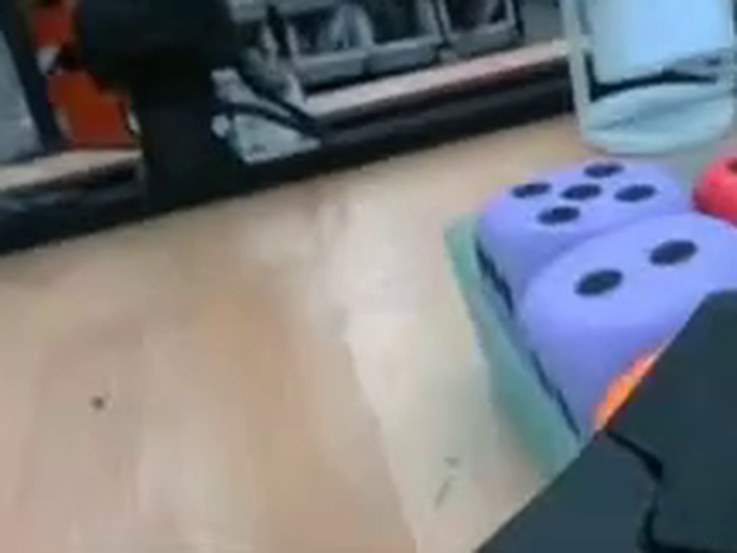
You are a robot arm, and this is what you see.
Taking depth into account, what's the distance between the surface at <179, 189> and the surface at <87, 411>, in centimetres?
23.0

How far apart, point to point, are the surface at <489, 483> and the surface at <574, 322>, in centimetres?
10.2

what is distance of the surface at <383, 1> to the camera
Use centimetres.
234.1

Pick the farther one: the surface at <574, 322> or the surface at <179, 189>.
surface at <179, 189>

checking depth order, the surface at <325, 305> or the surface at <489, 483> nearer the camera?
surface at <489, 483>

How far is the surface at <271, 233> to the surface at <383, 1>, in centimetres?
171.2

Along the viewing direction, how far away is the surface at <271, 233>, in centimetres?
71.6

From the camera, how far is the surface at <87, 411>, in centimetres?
57.8

